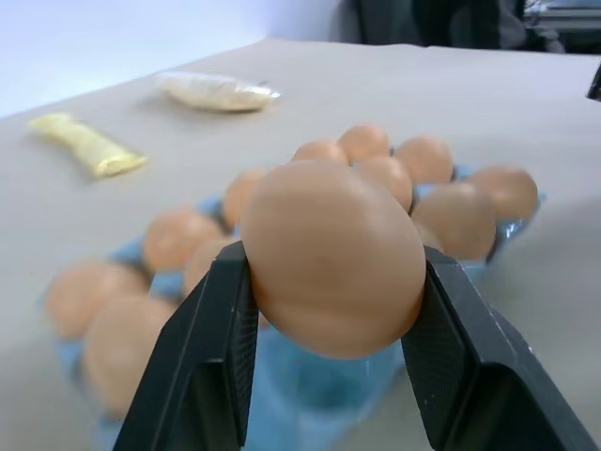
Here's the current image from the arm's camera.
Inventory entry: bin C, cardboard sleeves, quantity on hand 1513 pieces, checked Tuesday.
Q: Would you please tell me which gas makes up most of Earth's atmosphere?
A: Nitrogen
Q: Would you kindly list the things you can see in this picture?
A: Eggs, a blue tray, two small packets, black gripper fingers, a table
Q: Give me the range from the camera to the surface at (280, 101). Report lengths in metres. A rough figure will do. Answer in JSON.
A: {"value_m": 0.50}
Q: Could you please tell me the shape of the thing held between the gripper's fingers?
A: It has a rounded, oval shape.
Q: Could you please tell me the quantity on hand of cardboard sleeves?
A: 1513 pieces
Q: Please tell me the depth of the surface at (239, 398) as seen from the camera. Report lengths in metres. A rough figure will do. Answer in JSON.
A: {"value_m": 0.07}
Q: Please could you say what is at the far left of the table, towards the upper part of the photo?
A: A yellowish, elongated packet
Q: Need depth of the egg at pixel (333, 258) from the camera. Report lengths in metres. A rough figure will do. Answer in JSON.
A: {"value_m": 0.07}
